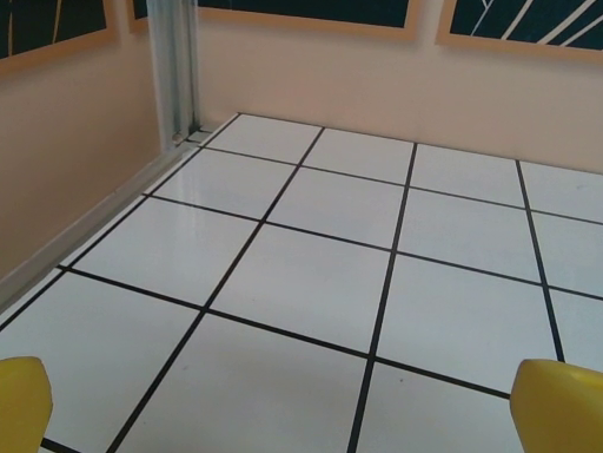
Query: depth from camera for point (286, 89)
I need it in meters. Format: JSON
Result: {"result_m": 0.507}
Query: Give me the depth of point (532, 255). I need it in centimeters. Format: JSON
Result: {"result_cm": 34.5}
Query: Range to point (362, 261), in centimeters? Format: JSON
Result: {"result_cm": 32.5}
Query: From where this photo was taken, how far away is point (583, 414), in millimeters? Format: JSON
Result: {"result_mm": 79}
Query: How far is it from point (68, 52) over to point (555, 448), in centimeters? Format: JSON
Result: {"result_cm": 40.7}
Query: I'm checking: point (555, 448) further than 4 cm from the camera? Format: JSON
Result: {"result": true}
